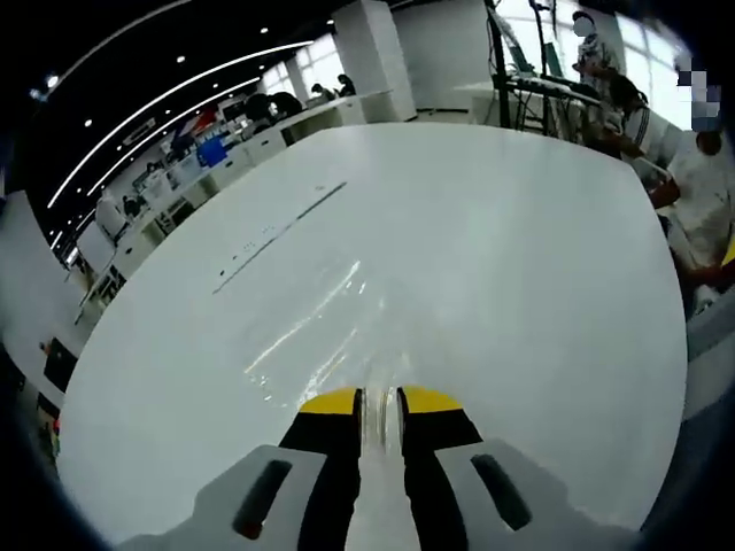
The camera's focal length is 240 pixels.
Relative to the camera, the broad white glossy table at (518, 265) sits at a depth of 21.4 cm.
The offset in depth of the spot at pixel (232, 237) relative to the spot at pixel (394, 473) is 29.9 cm.
A string stretched from the broad white glossy table at (518, 265) to the spot at pixel (394, 473) would measure 21.4 cm.
A string stretched from the spot at pixel (232, 237) to the spot at pixel (286, 292) would measure 25.6 cm.
